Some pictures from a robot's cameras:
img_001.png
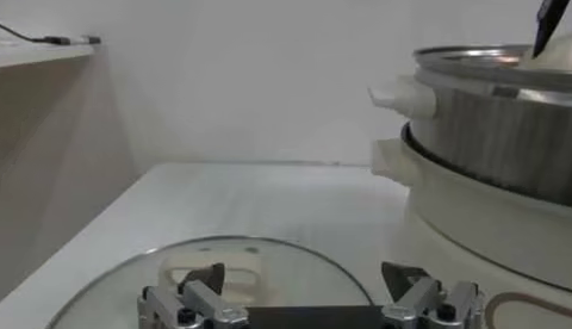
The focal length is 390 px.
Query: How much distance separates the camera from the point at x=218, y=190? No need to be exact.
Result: 61 centimetres
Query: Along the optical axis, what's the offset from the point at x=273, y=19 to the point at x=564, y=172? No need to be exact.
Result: -42 centimetres
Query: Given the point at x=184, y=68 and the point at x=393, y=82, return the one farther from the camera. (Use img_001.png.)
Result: the point at x=184, y=68
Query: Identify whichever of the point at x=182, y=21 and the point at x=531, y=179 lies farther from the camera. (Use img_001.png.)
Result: the point at x=182, y=21
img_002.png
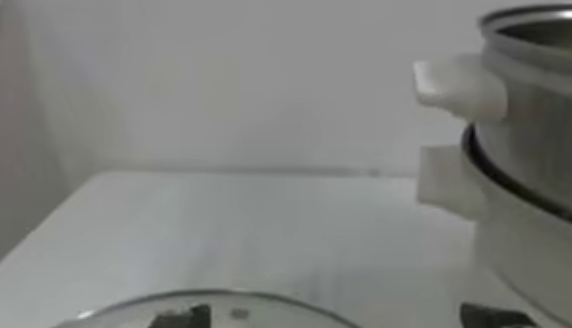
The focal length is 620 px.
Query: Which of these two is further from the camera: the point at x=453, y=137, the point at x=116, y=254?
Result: the point at x=453, y=137
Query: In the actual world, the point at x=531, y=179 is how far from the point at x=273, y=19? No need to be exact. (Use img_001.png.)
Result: 50 centimetres
